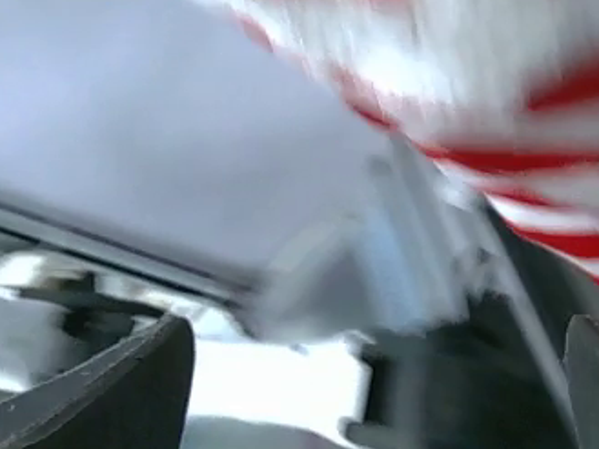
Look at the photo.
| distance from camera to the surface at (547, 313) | 19.6 inches. |
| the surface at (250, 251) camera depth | 30.6 inches. |
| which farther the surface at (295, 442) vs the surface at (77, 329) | The surface at (295, 442). |
